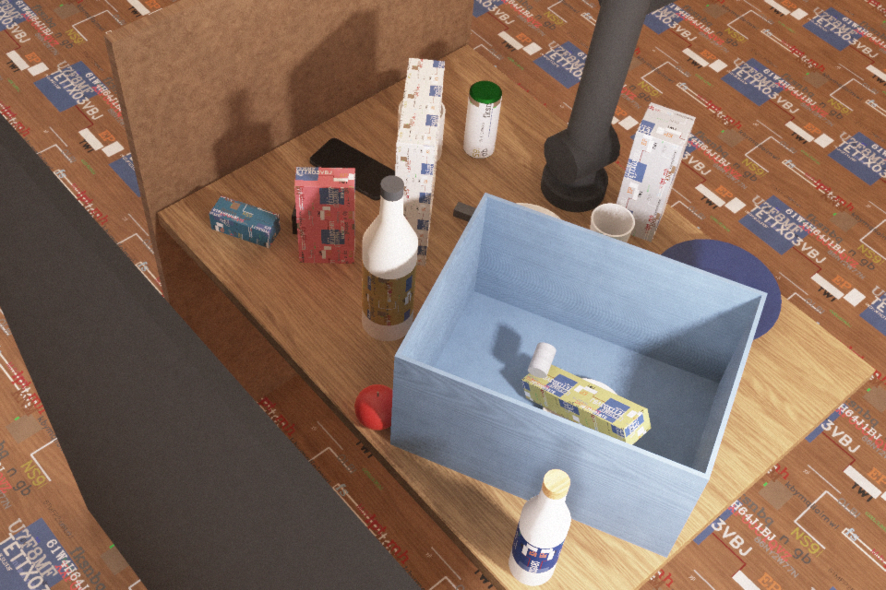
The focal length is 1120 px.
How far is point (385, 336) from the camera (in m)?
1.64
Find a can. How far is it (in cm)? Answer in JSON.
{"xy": [482, 119], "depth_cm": 180.5}
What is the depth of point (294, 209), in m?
1.73
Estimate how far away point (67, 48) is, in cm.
302.6
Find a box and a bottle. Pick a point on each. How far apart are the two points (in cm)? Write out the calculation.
Box: pixel (588, 405), depth ≈ 148.6 cm
Bottle: pixel (389, 267), depth ≈ 150.9 cm
Gap in the image plane ≈ 32.3 cm
Depth gap = 150.9 - 148.6 = 2.3 cm
Straight-line distance = √(gap in the image plane² + depth gap²) = √(32.3² + 2.3²) = 32.4 cm
